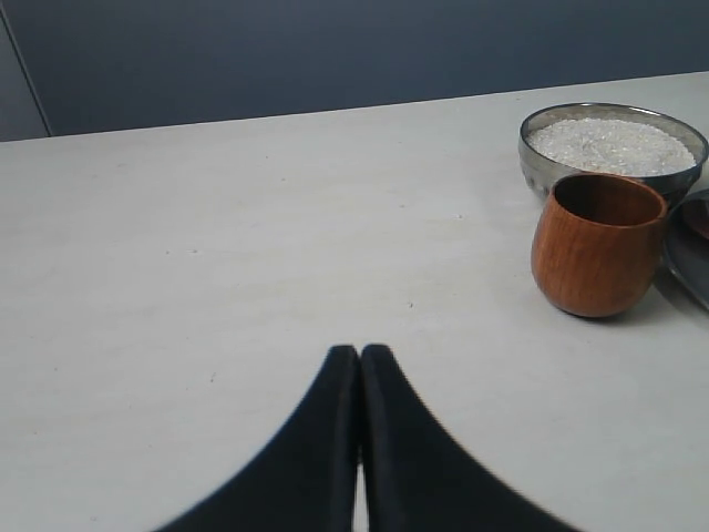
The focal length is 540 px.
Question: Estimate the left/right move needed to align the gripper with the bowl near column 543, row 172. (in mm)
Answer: Best guess: 143mm right.

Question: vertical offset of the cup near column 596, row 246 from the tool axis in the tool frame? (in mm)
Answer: It's 43mm down.

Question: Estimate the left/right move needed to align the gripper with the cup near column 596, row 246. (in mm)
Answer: Best guess: 140mm right.

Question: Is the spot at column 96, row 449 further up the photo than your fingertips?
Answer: No.

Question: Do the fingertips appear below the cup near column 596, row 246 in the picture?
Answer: Yes.

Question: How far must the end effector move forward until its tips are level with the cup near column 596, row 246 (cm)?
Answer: 19.6cm from the fingertips.

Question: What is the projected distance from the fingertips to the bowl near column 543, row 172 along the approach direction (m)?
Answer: 0.307m forward.

